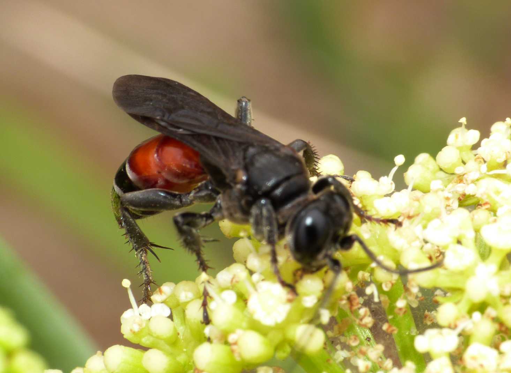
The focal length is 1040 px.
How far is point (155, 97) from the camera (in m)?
0.06
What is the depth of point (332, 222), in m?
0.05
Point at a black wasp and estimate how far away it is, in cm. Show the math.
Pixel: (227, 180)
Edges: (114, 98), (434, 266)
Size in the image = sqrt((434 - 114)^2 + (266 - 98)^2) = 361 px
True size: about 2.0 cm
Distance = focal length * true size / size in the image = 1040 * 2.0 / 361 = 5.8 cm
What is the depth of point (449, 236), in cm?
5.0
